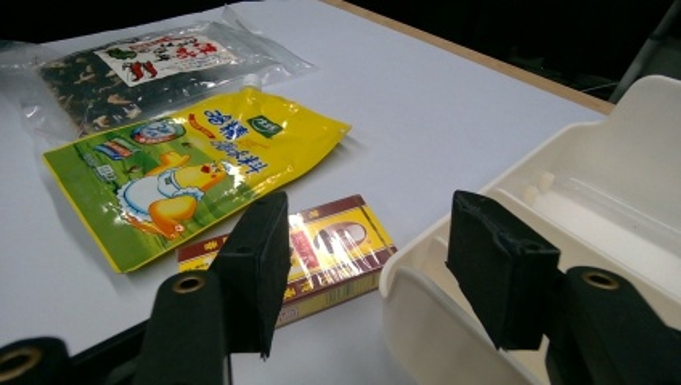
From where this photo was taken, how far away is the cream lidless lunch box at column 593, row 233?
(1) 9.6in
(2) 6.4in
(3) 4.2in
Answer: 1
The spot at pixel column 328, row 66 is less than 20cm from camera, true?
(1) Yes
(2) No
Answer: 2
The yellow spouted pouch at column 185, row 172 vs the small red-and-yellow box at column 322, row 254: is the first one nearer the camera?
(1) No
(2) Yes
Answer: 1
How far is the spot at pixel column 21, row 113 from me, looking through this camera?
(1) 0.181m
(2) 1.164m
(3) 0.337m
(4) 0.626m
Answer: 3
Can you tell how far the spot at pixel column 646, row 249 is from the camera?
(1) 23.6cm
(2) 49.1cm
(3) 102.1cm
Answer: 1
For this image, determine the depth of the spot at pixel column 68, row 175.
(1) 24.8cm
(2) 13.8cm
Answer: 1
